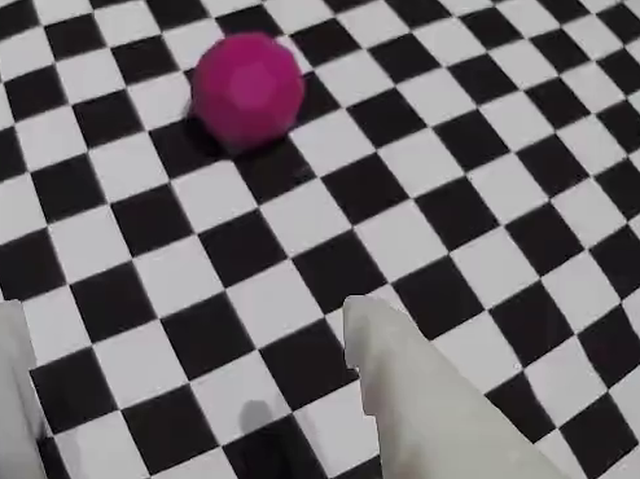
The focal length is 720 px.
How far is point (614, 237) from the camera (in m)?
0.200
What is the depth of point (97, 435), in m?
0.169
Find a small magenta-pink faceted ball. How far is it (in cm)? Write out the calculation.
Position in the image: (248, 87)
Edges: (197, 114), (297, 64)
Size in the image = √((297 − 197)² + (114 − 64)²) = 112 px
Actual size ≈ 3.2 cm
Depth = focal length × actual size ÷ size in the image = 720 × 3.2 ÷ 112 = 20.6 cm
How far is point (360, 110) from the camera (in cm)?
22.6
